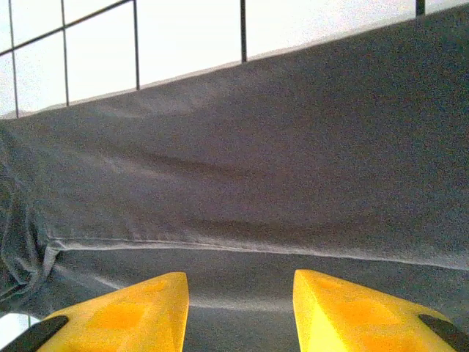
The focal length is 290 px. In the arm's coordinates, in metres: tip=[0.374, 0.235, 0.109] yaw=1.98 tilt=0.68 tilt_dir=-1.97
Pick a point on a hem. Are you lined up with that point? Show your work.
Hem: at (242, 246)
Where the gripper would land, going straight down: (315, 235)
Error right in the picture ~ -0.049 m
Error up in the picture ~ -0.010 m
Picture right, in the arm's axes = (cos(yaw), sin(yaw)) = (cos(1.98), sin(1.98)) = (-0.398, 0.917)
Picture up, in the arm's axes = (-sin(yaw), cos(yaw)) = (-0.917, -0.398)
Move = error right * picture right + error up * picture up = -0.049 * (-0.398, 0.917) + (-0.010) * (-0.917, -0.398) = (0.029, -0.041) m
New position = tip + move = (0.374, 0.235) + (0.029, -0.041) = (0.403, 0.194) m
Distance to move = sqrt(0.029**2 + (-0.041)**2) = 0.050 m
Lined up (within 0.02 m)? 0.050 >= 0.02, so no
